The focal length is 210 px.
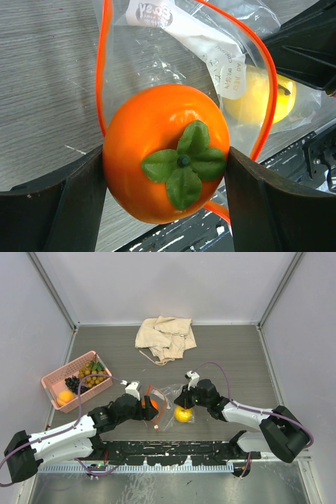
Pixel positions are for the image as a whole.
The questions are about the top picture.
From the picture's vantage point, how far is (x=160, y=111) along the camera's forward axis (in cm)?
11.2

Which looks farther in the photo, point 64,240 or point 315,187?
point 315,187

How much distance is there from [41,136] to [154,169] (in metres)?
0.131

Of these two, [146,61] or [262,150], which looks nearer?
[146,61]

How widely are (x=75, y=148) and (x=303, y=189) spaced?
184 millimetres

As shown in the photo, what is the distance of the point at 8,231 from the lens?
5.8 centimetres

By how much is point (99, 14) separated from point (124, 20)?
0.081 feet

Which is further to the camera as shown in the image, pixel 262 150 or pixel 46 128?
pixel 262 150

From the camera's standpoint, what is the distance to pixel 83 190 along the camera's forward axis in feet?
0.330

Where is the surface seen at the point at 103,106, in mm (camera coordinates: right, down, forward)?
(-65, -20, 205)

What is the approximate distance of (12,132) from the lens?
0.173m

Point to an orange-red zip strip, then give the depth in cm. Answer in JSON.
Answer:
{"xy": [101, 78], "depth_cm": 20.2}

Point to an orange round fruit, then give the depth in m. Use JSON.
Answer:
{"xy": [157, 142], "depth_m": 0.110}

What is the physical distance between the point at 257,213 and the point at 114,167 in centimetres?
7.3

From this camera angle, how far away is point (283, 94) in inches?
8.67

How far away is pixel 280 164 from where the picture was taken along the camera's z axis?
33.8 centimetres

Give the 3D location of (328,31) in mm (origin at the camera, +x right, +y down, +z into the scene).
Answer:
(129, -76, 164)

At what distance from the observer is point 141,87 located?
0.725ft

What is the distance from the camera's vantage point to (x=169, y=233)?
250 millimetres
